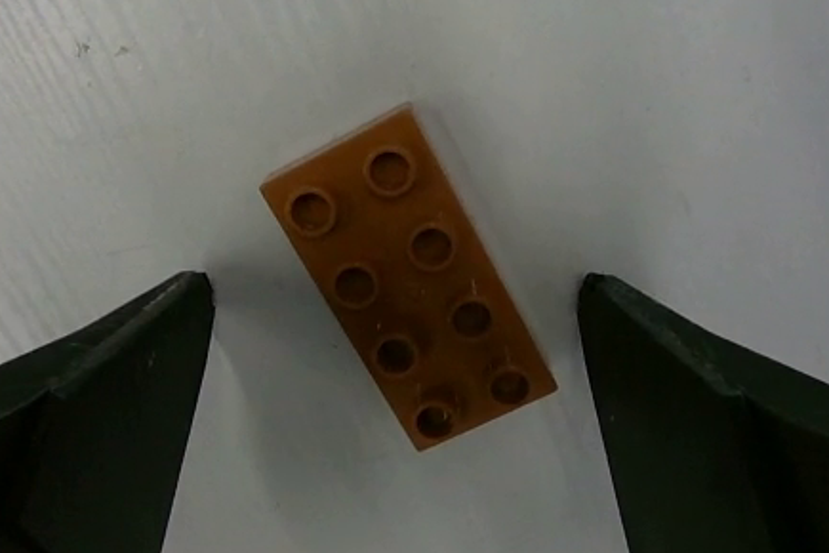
Operator: Would the orange brick at pixel (406,302) go between two walls 0.053 meters apart?
Robot: Yes.
Operator: How much distance separates the camera from the orange brick at pixel (406,302)? (Unit: metres)
Robot: About 0.14 meters.
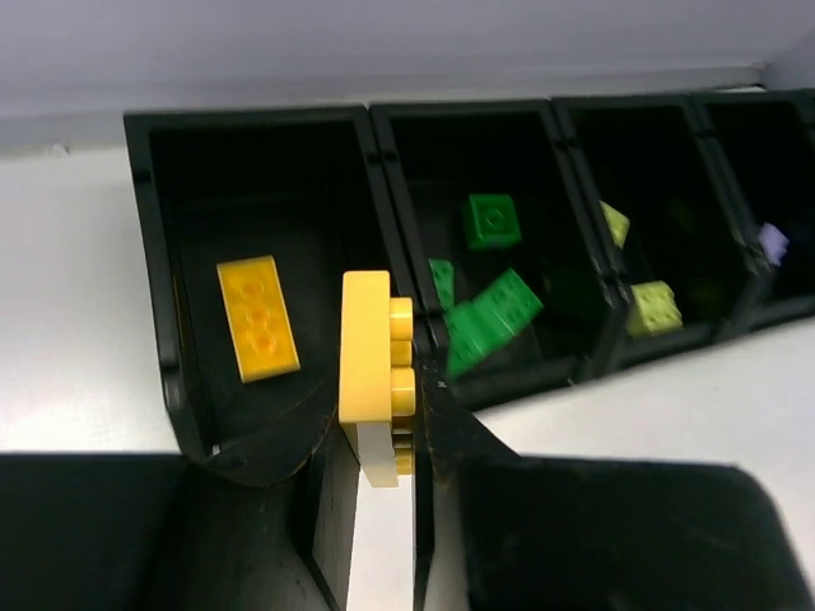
Operator: How much distance separates the camera from the flat yellow brick at pixel (257,317)? (Unit: metres)
Robot: About 0.27 meters.
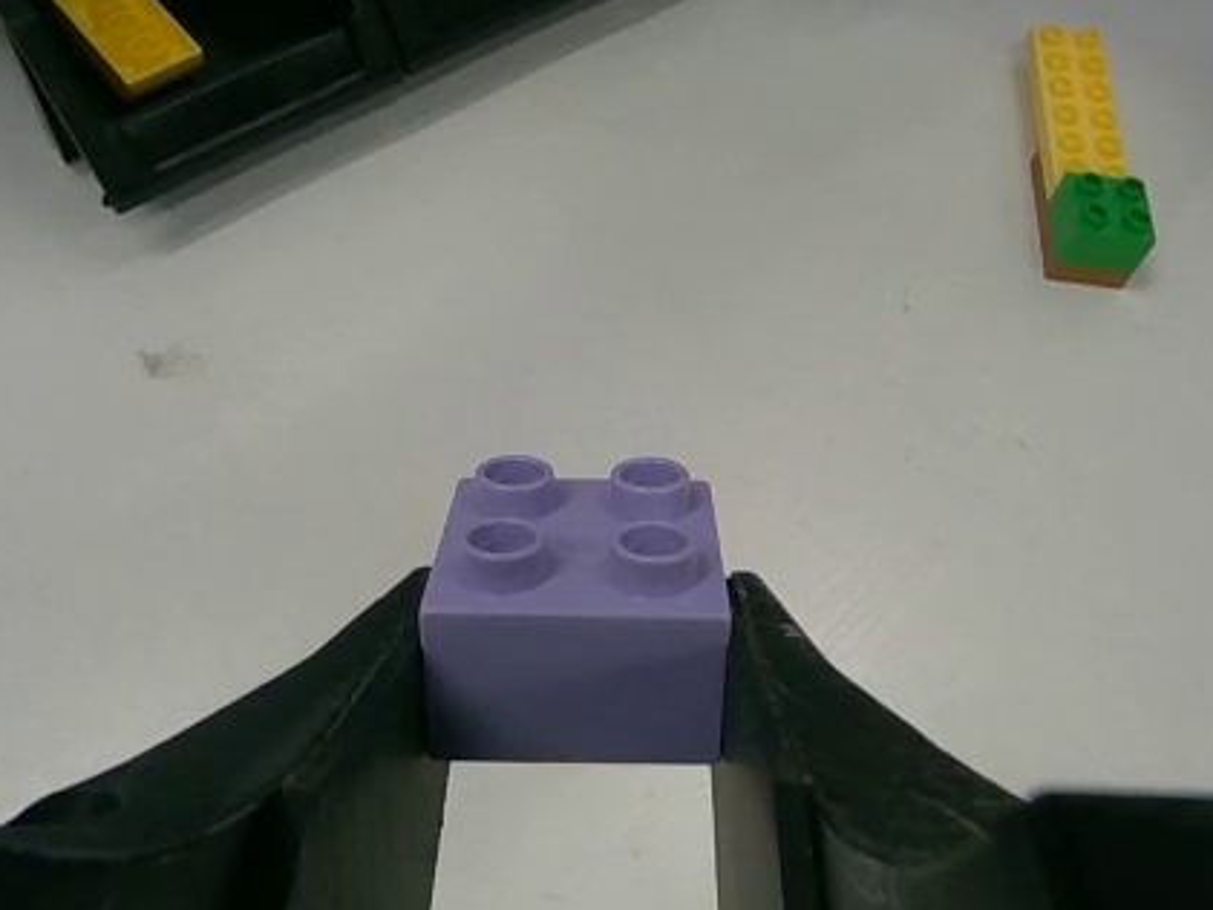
Operator: How much distance separates the camera from the lavender brick at pixel (577,577)? (Unit: metres)
Robot: About 0.12 meters.
